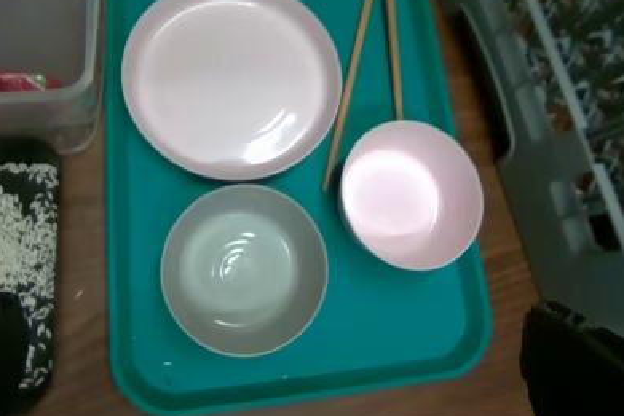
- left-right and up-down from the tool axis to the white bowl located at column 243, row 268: 27 mm left, 202 mm down
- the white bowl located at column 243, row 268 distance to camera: 412 mm
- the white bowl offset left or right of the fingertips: 27 mm left
